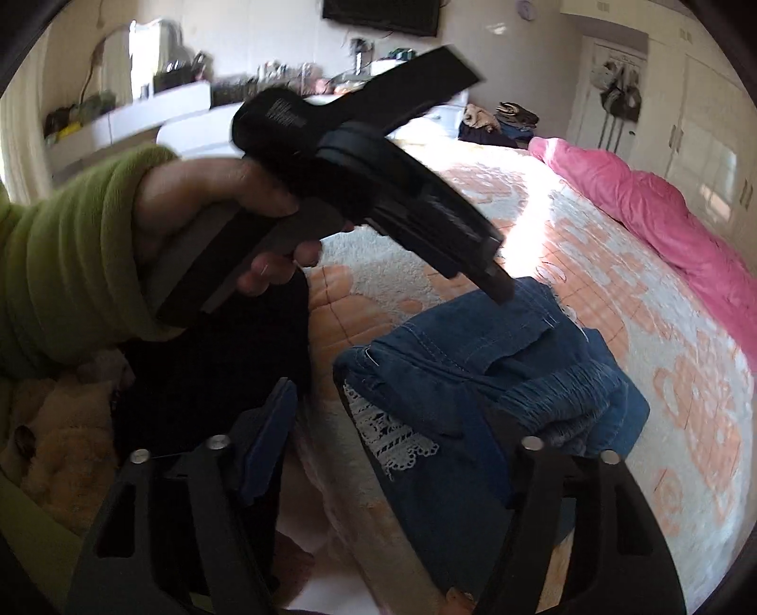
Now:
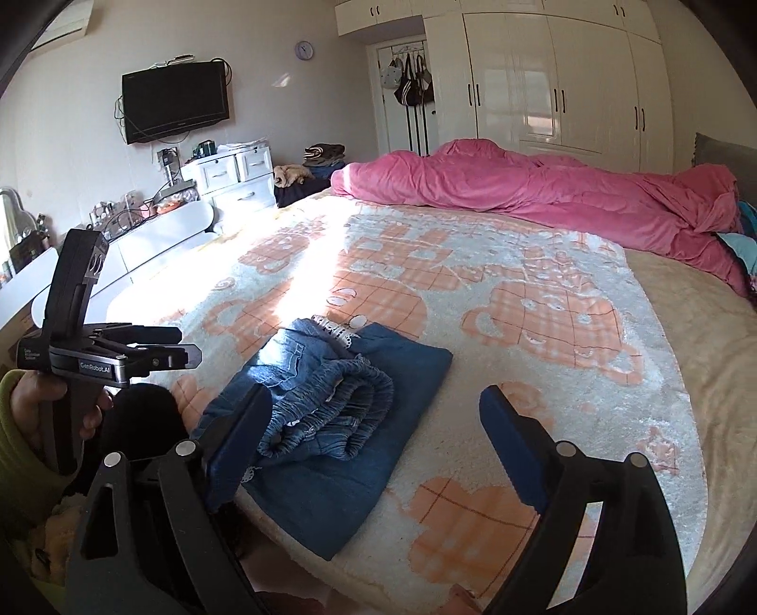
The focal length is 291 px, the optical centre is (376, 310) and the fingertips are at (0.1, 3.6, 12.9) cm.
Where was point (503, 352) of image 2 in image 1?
[674, 432]
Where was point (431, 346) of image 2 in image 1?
[639, 390]
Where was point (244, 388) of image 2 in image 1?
[466, 338]
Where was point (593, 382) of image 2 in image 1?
[707, 504]
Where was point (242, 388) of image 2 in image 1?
[460, 336]
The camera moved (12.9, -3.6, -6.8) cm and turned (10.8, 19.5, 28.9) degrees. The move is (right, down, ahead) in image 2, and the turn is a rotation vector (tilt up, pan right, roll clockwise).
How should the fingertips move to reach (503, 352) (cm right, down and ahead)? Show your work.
Same point in image 1: (674, 432)
Lens distortion: too large to triangulate
Depth ≈ 31.1 cm
Right of the camera ≈ 14.7 cm
Down from the camera ≈ 4.8 cm
From the fingertips = (right, down, depth) − fingertips = (14.7, 4.8, 31.1) − (0.1, 3.6, 12.9) = (14.6, 1.2, 18.2) cm
Between the fingers? no
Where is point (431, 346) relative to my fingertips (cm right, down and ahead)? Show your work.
Same point in image 1: (639, 390)
Lens distortion: too large to triangulate
Depth ≈ 31.1 cm
Right of the camera = (x − centre x) × depth / focal length = (431 − 376) × 31.1 / 291 = 5.9 cm
Down from the camera = (y − centre y) × depth / focal length = (346 − 310) × 31.1 / 291 = 3.8 cm
From the fingertips = (right, down, depth) − fingertips = (5.9, 3.8, 31.1) − (0.1, 3.6, 12.9) = (5.8, 0.2, 18.2) cm
Between the fingers? no
